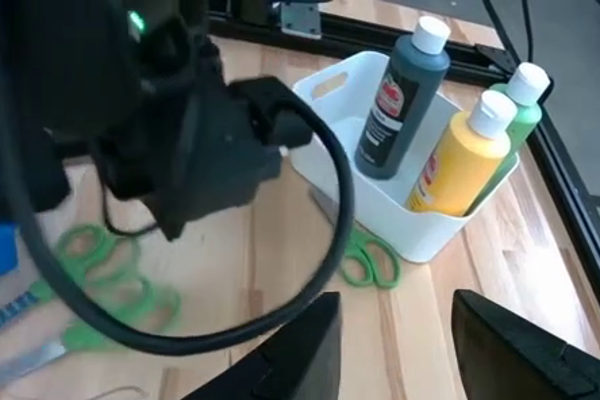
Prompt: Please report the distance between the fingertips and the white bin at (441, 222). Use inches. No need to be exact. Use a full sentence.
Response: The distance separating the white bin at (441, 222) from the fingertips is 10 inches.

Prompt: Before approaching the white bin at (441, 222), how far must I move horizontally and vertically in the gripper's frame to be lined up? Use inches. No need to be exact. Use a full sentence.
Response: To line the gripper up with the white bin at (441, 222) in its own frame, it should move 2 inches to the right and 2 inches down.

